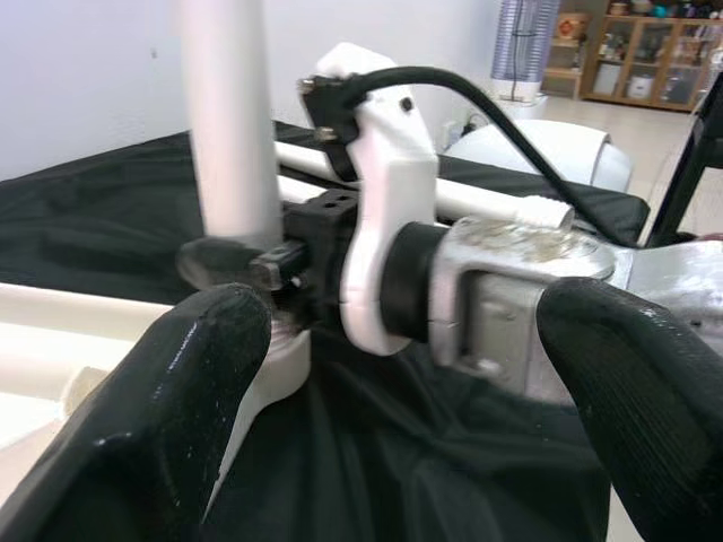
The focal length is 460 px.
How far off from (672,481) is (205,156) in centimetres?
19.8

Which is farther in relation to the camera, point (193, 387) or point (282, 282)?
point (282, 282)

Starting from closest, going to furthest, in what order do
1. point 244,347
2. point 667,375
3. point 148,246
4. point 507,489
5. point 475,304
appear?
point 667,375, point 244,347, point 475,304, point 507,489, point 148,246

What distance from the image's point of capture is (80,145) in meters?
0.570

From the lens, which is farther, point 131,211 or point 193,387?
point 131,211

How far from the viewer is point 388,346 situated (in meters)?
0.195

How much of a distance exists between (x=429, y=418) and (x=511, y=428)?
4.6 cm

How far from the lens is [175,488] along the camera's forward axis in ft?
0.202

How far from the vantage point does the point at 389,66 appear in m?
0.182

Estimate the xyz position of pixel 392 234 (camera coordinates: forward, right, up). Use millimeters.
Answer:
(177, 10, 13)

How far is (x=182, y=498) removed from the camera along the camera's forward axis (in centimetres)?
6.3

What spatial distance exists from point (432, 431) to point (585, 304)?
0.646ft

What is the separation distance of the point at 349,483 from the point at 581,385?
0.598 feet

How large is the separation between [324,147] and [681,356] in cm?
14.8

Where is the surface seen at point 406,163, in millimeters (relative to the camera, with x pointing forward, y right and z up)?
(174, 15, 40)

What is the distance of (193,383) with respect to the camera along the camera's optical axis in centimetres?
6.6

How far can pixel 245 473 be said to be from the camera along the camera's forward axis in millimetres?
237

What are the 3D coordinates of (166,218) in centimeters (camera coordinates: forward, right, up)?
(45.6, -19.8, 5.0)

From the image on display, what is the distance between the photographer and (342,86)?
167mm

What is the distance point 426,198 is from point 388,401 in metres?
0.142

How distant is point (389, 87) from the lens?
0.172 metres

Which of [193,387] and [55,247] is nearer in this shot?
[193,387]

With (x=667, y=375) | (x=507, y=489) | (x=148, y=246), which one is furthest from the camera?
(x=148, y=246)
